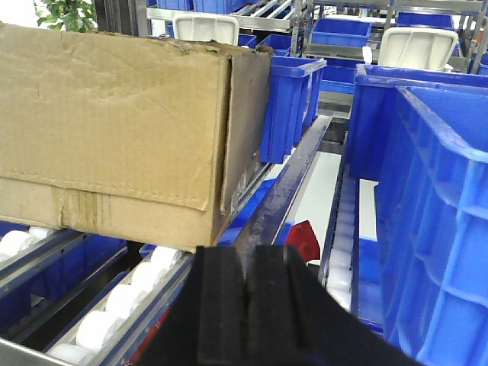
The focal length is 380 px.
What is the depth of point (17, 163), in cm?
39.0
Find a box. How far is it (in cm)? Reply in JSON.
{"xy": [129, 129], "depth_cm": 35.8}
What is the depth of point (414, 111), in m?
0.37
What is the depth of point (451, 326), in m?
0.22
